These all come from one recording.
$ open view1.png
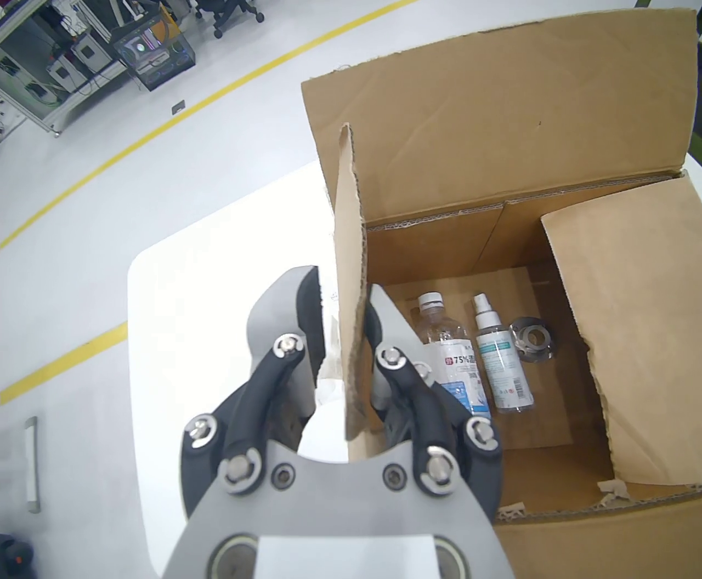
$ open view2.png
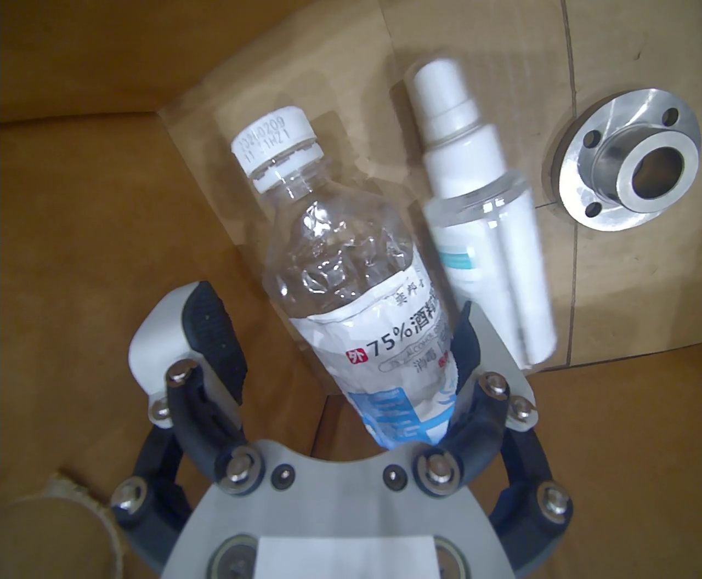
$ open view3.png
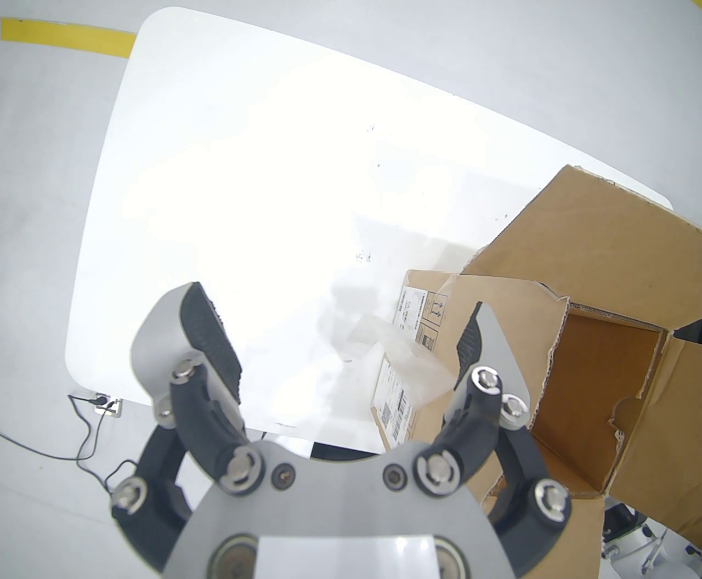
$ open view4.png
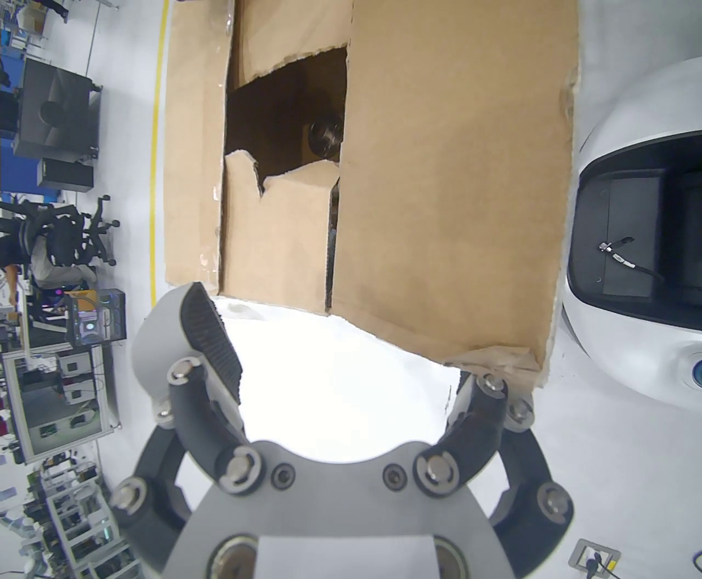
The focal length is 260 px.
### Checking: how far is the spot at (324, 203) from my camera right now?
I'd say 0.170 m.

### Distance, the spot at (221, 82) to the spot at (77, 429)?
I get 3.829 m.

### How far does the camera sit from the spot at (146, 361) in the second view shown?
The spot at (146, 361) in the second view shown sits about 0.083 m away.

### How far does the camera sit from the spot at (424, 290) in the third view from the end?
Maybe 0.107 m.

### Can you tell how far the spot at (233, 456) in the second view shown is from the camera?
The depth is 0.060 m.

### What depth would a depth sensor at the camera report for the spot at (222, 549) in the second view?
Around 0.050 m.

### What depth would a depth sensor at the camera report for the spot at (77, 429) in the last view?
Looks like 2.486 m.

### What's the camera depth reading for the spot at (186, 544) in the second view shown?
Estimated at 0.051 m.

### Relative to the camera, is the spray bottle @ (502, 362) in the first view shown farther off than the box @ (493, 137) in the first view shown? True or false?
True

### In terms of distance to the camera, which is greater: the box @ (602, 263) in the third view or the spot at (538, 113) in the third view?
The farther one is the spot at (538, 113) in the third view.

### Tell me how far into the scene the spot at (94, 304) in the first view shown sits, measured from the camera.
Looks like 1.405 m.

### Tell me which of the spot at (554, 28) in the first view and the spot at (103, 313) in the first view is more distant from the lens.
The spot at (103, 313) in the first view lies farther out.

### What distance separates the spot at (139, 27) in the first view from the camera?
It's about 1.705 m away.

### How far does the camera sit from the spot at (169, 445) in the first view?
0.397 m from the camera.

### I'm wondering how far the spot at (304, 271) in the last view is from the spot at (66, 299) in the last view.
Close to 3.042 m.

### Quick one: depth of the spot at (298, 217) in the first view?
Somewhere near 0.476 m.

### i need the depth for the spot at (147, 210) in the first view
1.541 m, roughly.

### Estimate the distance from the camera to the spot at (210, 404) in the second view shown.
Looks like 0.075 m.

